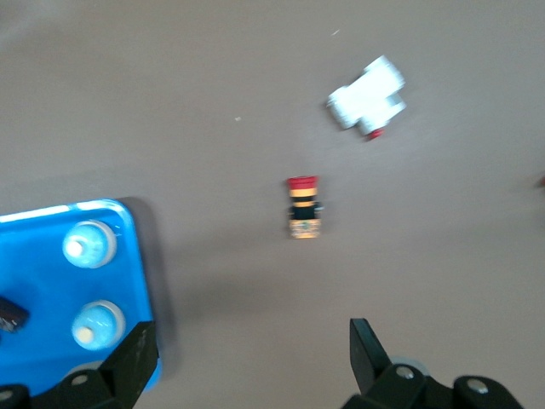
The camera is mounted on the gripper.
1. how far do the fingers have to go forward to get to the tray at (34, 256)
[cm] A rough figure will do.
Roughly 30 cm.
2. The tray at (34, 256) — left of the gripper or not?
Yes.
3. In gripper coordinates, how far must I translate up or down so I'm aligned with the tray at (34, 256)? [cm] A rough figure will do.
Down: 5 cm.
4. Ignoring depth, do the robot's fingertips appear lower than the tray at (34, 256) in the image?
Yes.
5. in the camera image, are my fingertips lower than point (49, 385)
No.
